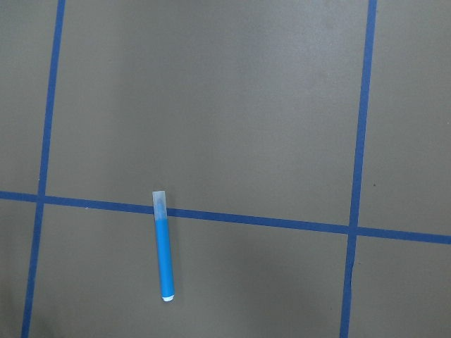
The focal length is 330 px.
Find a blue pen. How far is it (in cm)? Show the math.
Pixel: (162, 229)
Endpoints: (158, 191), (168, 301)
Apparent size = √((168 - 158)² + (301 - 191)²) = 110 px
Real size ≈ 13.2 cm
Depth = focal length × real size / apparent size = 330 × 13.2 / 110 = 39.6 cm
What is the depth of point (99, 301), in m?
0.408
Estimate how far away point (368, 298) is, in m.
0.387
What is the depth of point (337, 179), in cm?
39.5
